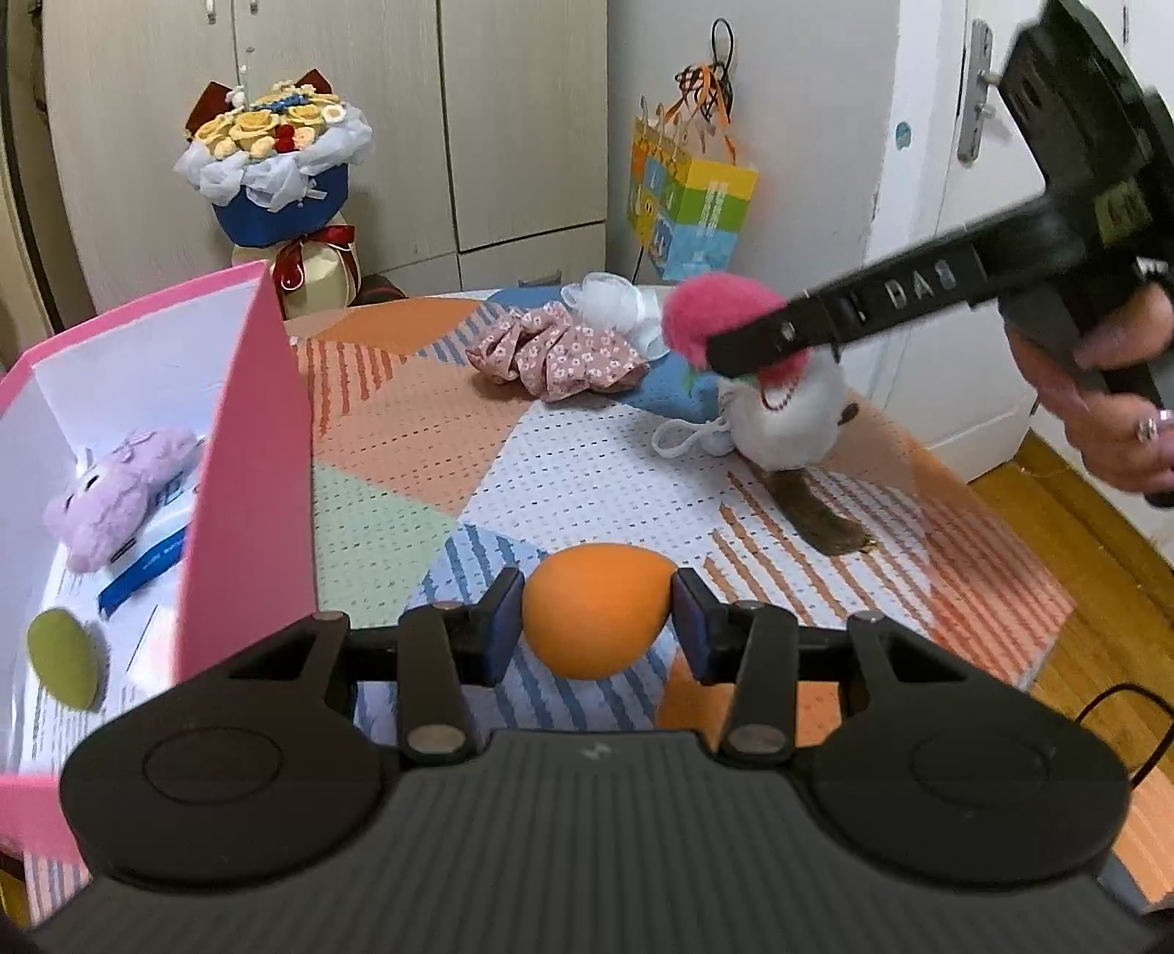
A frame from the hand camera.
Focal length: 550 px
Someone wants to drag the colourful gift bag near (687,197) to the pink box near (197,356). Do they drag it right or left in the picture?
left
To reach the orange egg-shaped sponge near (593,601), which way would the pink box near (197,356) need to slide across the image, right or left?
right
The pink box near (197,356) remains still. In the picture, must the orange egg-shaped sponge near (593,601) travel down or up to get to it?
up
In the image, should the pink box near (197,356) move up or down to reach the colourful gift bag near (687,197)?
up
Is the width of the orange egg-shaped sponge near (593,601) greater than 5 cm? True or false?
false
From the camera's point of view, does the pink box near (197,356) need to move closer or farther to get to the colourful gift bag near (687,197)?
farther
